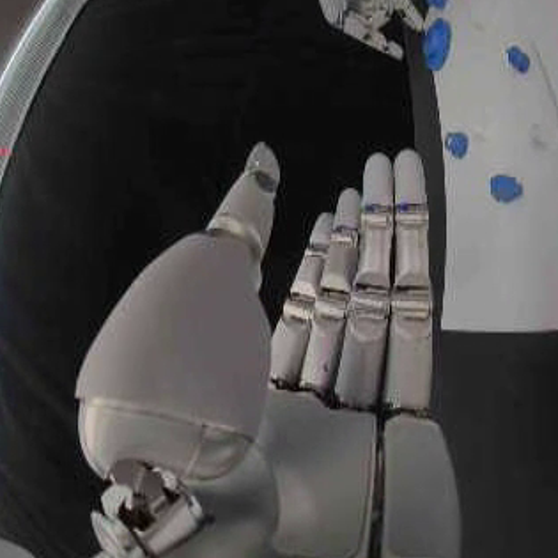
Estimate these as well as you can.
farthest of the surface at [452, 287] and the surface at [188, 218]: surface at [188, 218]
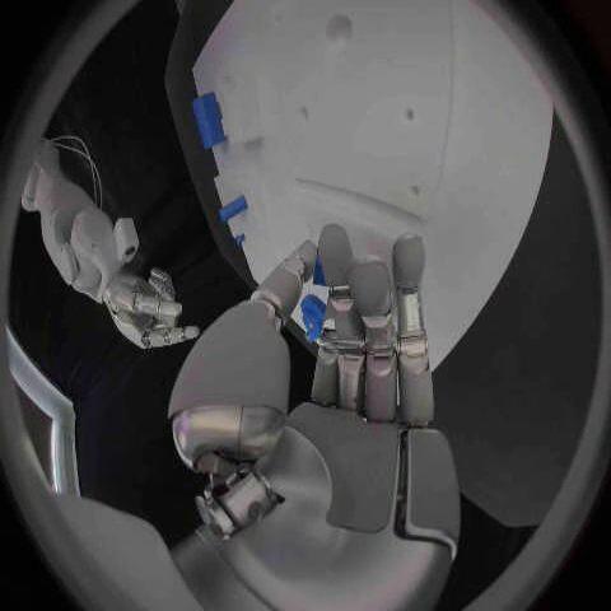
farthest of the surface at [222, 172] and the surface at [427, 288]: surface at [222, 172]
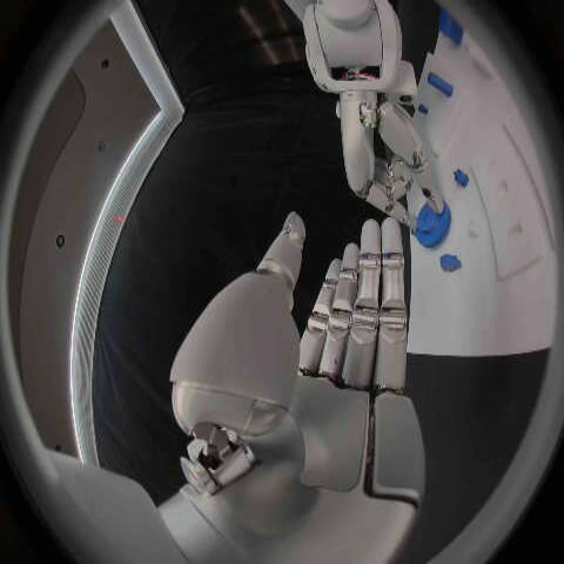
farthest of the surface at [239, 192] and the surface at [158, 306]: surface at [239, 192]
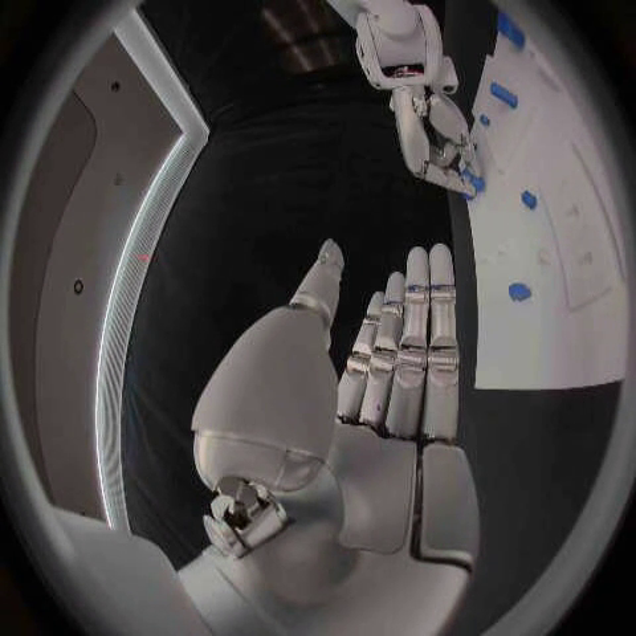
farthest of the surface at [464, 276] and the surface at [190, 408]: surface at [190, 408]
